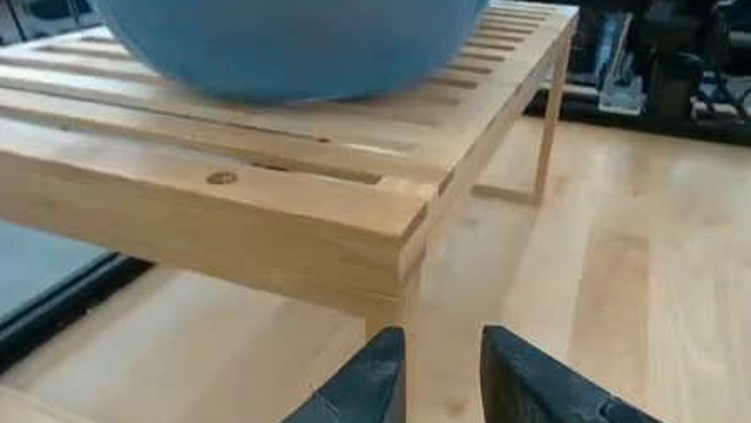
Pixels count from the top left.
In the gripper's forward direction, the gap from the tips to the light blue bowl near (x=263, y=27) measures 3.6 inches.
To line up with the light blue bowl, the gripper must shift left.
In the gripper's frame, the light blue bowl's up/down displacement from the approach line is 2.6 inches up.
